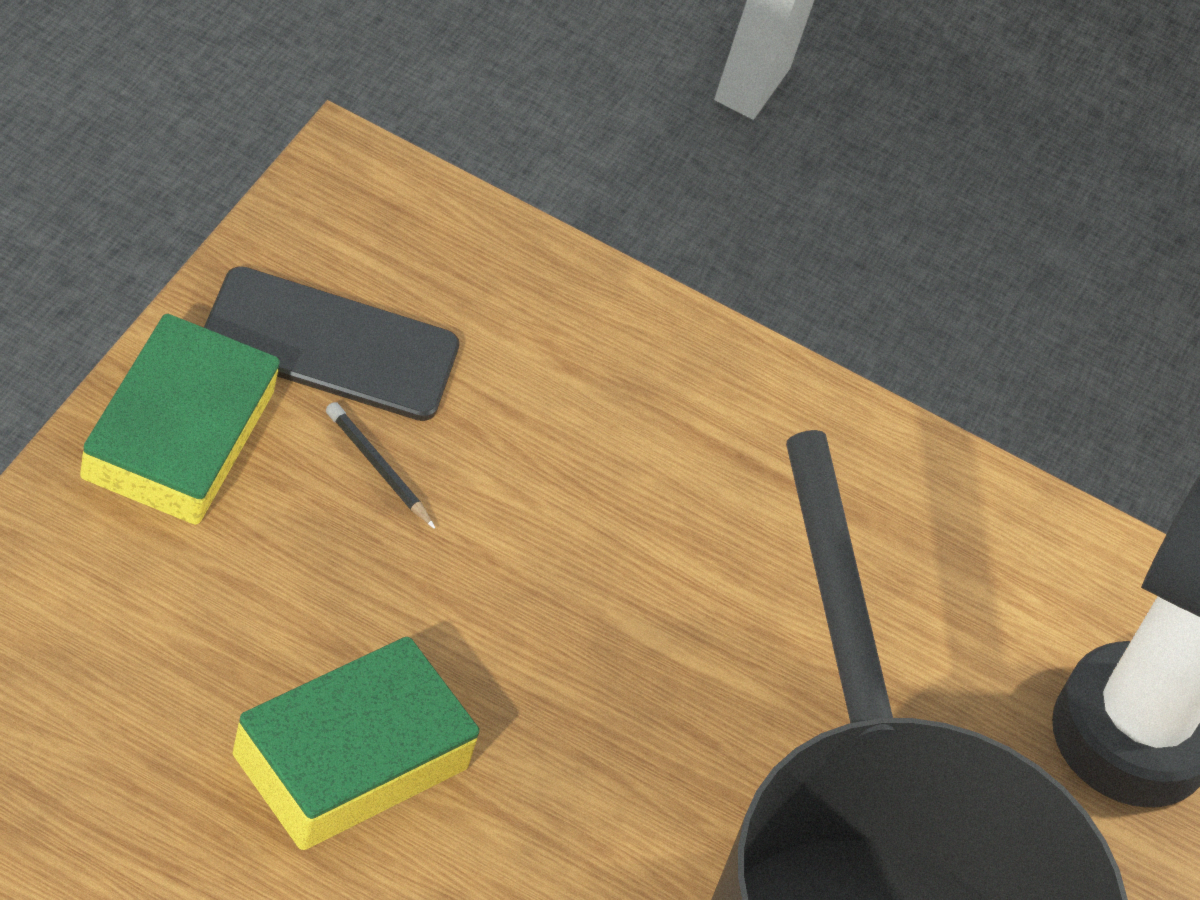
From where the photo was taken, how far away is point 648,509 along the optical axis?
1777 millimetres

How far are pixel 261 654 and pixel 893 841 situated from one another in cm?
35.4

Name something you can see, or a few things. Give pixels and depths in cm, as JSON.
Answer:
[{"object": "sponge", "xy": [179, 418], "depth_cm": 171.1}]

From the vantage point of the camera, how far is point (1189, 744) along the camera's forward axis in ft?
5.601

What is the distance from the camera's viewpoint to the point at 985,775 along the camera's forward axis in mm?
1597

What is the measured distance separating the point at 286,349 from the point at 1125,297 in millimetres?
1537

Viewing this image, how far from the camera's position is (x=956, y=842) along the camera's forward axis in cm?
164.3

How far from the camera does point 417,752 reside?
159.8cm

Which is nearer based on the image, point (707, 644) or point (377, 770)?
point (377, 770)

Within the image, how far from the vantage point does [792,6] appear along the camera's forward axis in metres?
3.063

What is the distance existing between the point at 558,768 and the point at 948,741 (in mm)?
213

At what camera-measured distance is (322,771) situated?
157.9cm

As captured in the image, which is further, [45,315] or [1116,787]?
[45,315]

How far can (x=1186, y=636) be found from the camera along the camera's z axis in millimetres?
1630

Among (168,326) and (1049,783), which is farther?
(168,326)

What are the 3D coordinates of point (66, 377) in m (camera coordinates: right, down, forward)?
(-0.483, -0.066, 2.800)

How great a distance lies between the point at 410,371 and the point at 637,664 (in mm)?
227

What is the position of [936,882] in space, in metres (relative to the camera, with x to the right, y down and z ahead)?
(0.180, 0.231, 1.654)
